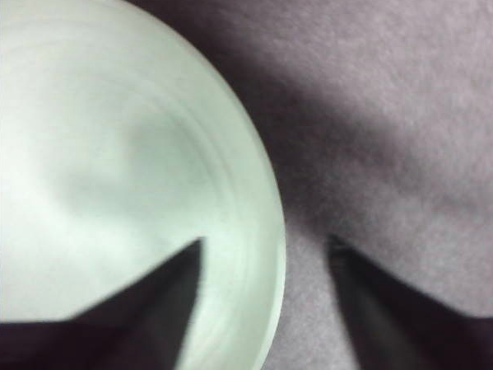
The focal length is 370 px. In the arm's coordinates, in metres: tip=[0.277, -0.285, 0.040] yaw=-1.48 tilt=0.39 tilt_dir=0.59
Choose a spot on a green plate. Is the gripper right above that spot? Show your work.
Green plate: at (104, 156)
Going straight down, the gripper lands at: (270, 243)
Error right in the picture ≈ -0.081 m
Error up in the picture ≈ 0.035 m
Picture right, in the arm's axes = (cos(yaw), sin(yaw)) = (cos(-1.48), sin(-1.48)) = (0.091, -0.996)
Picture up, in the arm's axes = (-sin(yaw), cos(yaw)) = (0.996, 0.091)
Move = error right · picture right + error up · picture up = -0.081 · (0.091, -0.996) + 0.035 · (0.996, 0.091) = (0.027, 0.084) m
Target = tip + move = (0.277, -0.285) + (0.027, 0.084) = (0.304, -0.201) m
Length of the move = √(0.027² + 0.084²) = 0.088 m
Lined up (within 0.02 m)? 0.088 ≥ 0.02, so no
